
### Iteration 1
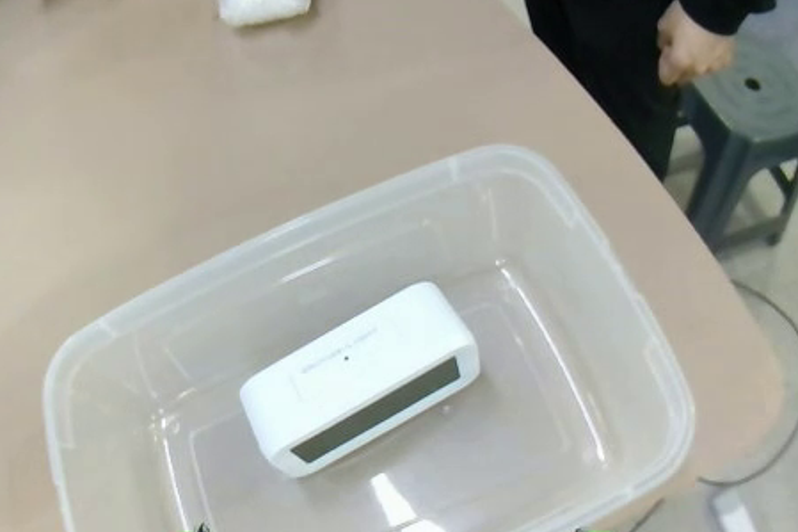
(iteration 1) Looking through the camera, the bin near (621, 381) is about 0.346 metres away.

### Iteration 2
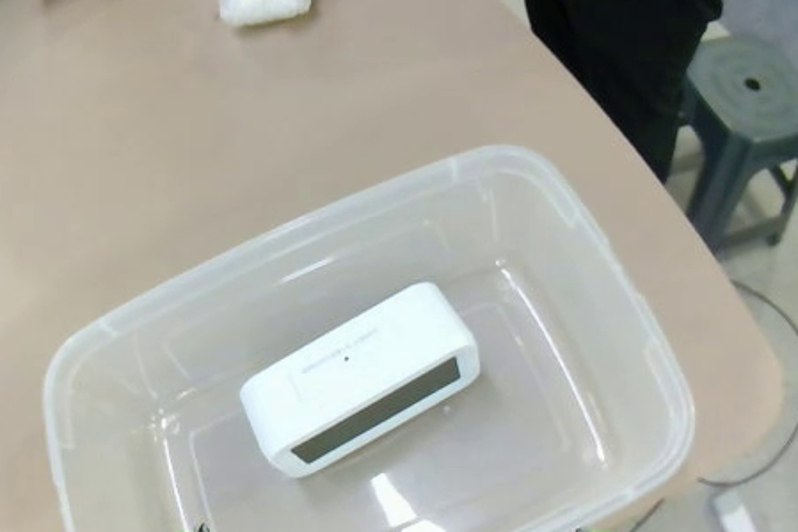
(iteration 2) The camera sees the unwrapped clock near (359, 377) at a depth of 0.351 metres.
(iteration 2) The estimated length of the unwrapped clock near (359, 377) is 0.132 metres.
